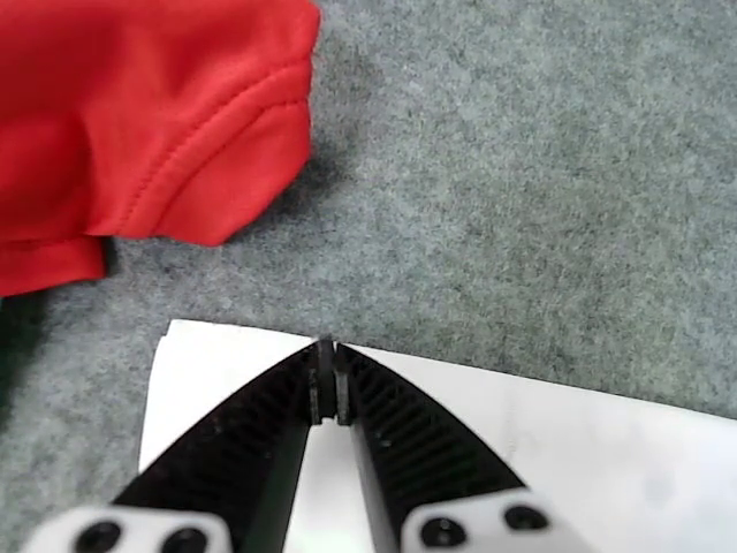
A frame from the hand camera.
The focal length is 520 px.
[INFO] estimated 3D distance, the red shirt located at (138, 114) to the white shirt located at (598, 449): 0.143 m
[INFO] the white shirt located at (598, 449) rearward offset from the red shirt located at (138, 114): 0.032 m
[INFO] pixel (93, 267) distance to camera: 0.136 m
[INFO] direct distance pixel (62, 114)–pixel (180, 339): 0.062 m
